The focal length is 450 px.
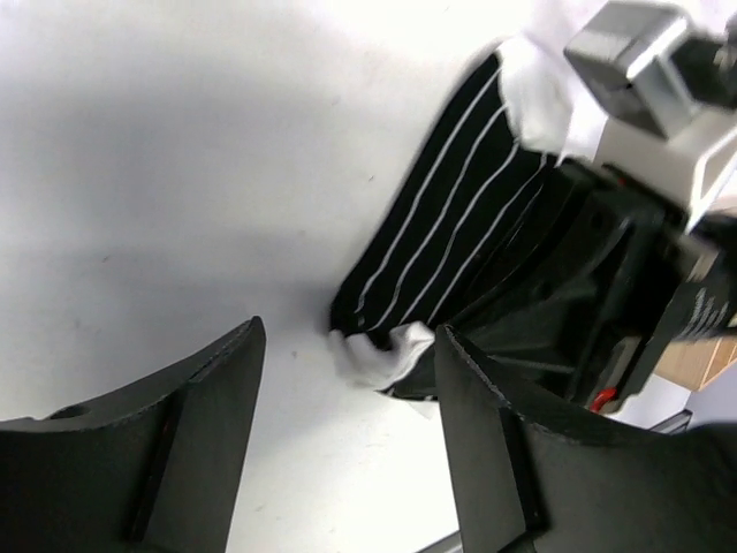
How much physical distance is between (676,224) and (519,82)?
9.1 cm

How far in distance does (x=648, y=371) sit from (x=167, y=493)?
0.188 metres

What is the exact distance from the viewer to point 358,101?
16.4cm

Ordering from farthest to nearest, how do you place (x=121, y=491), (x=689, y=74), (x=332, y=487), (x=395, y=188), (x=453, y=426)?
(x=332, y=487)
(x=395, y=188)
(x=689, y=74)
(x=453, y=426)
(x=121, y=491)

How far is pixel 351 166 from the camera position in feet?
0.564

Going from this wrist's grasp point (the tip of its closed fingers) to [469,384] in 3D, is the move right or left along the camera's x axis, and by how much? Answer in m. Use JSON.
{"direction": "right", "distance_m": 0.029}

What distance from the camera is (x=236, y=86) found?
137 mm

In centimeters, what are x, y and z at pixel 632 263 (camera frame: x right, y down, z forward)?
(10.0, -0.6, 16.8)

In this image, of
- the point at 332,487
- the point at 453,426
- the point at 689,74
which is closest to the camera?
the point at 453,426

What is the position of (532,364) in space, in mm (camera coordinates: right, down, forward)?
(74, 38, 200)

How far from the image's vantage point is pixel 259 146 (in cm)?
14.8

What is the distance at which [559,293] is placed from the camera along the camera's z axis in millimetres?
178

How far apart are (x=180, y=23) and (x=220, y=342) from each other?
0.290 ft

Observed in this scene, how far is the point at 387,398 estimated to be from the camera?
232mm

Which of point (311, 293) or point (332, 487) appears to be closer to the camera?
point (311, 293)

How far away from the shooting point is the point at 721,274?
182mm

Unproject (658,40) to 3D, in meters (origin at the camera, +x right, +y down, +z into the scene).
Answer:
(0.093, -0.076, 0.142)

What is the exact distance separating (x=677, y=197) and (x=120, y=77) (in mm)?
187

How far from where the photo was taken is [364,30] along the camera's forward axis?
15.6cm

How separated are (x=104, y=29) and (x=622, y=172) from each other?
0.190 metres

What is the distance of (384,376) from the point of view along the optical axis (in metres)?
0.198

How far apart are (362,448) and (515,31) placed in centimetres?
21.3

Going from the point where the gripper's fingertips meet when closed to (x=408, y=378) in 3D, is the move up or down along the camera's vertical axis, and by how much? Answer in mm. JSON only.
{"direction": "down", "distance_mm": 27}

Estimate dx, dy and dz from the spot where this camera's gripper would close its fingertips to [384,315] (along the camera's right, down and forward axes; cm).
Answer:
(1.3, -0.2, 4.9)

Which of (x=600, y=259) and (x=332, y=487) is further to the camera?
(x=332, y=487)

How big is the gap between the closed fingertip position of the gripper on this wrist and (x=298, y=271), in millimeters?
38

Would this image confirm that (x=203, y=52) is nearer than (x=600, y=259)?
Yes
